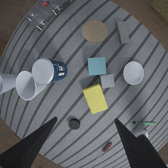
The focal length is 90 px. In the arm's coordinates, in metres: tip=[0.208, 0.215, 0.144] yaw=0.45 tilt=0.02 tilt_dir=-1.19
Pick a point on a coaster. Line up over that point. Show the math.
Coaster: pixel (95, 31)
Spot straight below the gripper: (88, 95)
Offset right in the image ≈ 0.016 m
Offset up in the image ≈ 0.218 m
Image right, in the arm's axes = (cos(yaw), sin(yaw)) = (cos(0.45), sin(0.45)) = (0.900, 0.435)
Image up, in the arm's axes = (-sin(yaw), cos(yaw)) = (-0.435, 0.900)
Move = offset right × image right + offset up × image up = 0.016 × (0.900, 0.435) + 0.218 × (-0.435, 0.900) = (-0.080, 0.203) m
Target = tip + move = (0.208, 0.215) + (-0.080, 0.203) = (0.128, 0.418) m
Length of the move = √((-0.080)² + 0.203²) = 0.218 m
Already lined up (within 0.02 m)? 0.218 ≥ 0.02, so no
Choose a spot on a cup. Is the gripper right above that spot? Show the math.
Cup: pixel (27, 86)
Spot straight below the gripper: (88, 95)
Offset right in the image ≈ -0.226 m
Offset up in the image ≈ 0.026 m
Image right, in the arm's axes = (cos(yaw), sin(yaw)) = (cos(0.45), sin(0.45)) = (0.900, 0.435)
Image up, in the arm's axes = (-sin(yaw), cos(yaw)) = (-0.435, 0.900)
Move = offset right × image right + offset up × image up = -0.226 × (0.900, 0.435) + 0.026 × (-0.435, 0.900) = (-0.215, -0.075) m
Target = tip + move = (0.208, 0.215) + (-0.215, -0.075) = (-0.007, 0.140) m
Length of the move = √((-0.215)² + (-0.075)²) = 0.228 m
Lined up (within 0.02 m)? 0.228 ≥ 0.02, so no
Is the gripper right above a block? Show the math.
Block: pixel (97, 66)
Spot straight below the gripper: (88, 95)
Offset right in the image ≈ 0.022 m
Offset up in the image ≈ 0.090 m
Image right, in the arm's axes = (cos(yaw), sin(yaw)) = (cos(0.45), sin(0.45)) = (0.900, 0.435)
Image up, in the arm's axes = (-sin(yaw), cos(yaw)) = (-0.435, 0.900)
Move = offset right × image right + offset up × image up = 0.022 × (0.900, 0.435) + 0.090 × (-0.435, 0.900) = (-0.019, 0.091) m
Target = tip + move = (0.208, 0.215) + (-0.019, 0.091) = (0.189, 0.306) m
Length of the move = √((-0.019)² + 0.091²) = 0.093 m
Lined up (within 0.02 m)? 0.093 ≥ 0.02, so no
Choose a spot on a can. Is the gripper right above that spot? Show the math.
Can: pixel (48, 71)
Spot straight below the gripper: (88, 95)
Offset right in the image ≈ -0.089 m
Offset up in the image ≈ 0.077 m
Image right, in the arm's axes = (cos(yaw), sin(yaw)) = (cos(0.45), sin(0.45)) = (0.900, 0.435)
Image up, in the arm's axes = (-sin(yaw), cos(yaw)) = (-0.435, 0.900)
Move = offset right × image right + offset up × image up = -0.089 × (0.900, 0.435) + 0.077 × (-0.435, 0.900) = (-0.114, 0.031) m
Target = tip + move = (0.208, 0.215) + (-0.114, 0.031) = (0.094, 0.246) m
Length of the move = √((-0.114)² + 0.031²) = 0.118 m
Lined up (within 0.02 m)? 0.118 ≥ 0.02, so no
